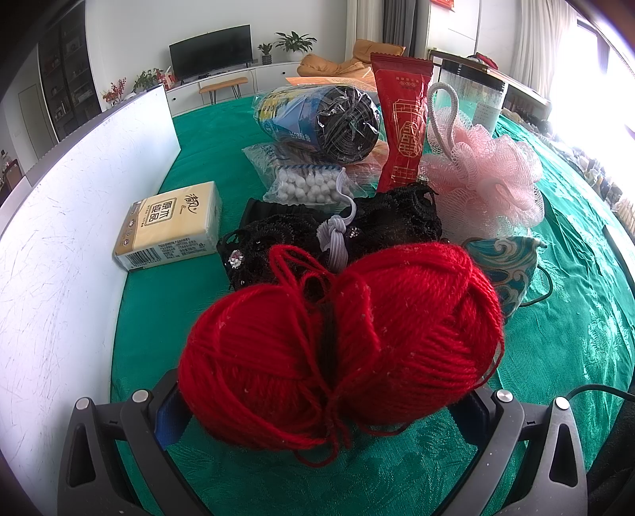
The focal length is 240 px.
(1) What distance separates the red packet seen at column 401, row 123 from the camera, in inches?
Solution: 4.9 inches.
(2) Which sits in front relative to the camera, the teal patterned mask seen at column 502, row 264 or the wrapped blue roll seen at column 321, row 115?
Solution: The teal patterned mask.
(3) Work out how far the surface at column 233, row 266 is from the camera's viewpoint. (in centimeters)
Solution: 10.9 centimeters.
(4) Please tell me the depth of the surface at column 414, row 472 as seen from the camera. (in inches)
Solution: 3.0 inches.
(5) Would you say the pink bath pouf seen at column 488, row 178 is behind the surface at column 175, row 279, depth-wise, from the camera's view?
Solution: No.
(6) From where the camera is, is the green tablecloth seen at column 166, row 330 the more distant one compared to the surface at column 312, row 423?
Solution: Yes.
